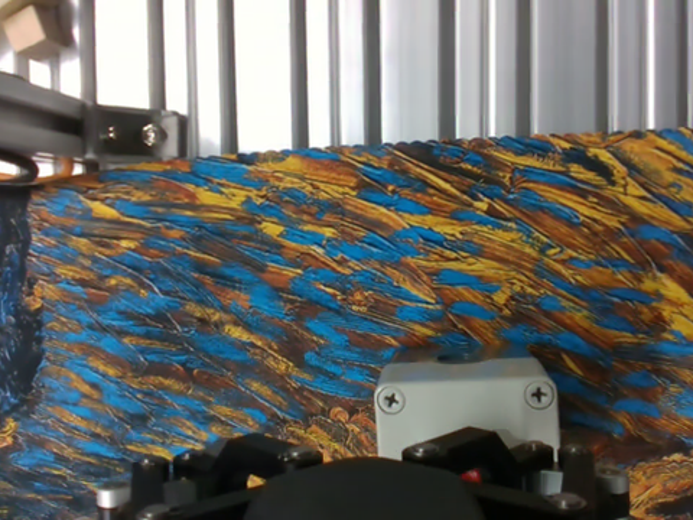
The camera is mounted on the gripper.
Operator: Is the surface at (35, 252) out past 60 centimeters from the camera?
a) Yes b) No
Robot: b
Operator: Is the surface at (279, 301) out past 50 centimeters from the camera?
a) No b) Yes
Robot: a
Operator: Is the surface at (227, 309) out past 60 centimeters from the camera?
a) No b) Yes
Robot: a
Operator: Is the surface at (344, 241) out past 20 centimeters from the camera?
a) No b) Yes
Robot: b
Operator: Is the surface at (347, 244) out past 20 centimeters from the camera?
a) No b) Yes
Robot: b
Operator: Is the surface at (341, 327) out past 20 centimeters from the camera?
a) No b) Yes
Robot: b
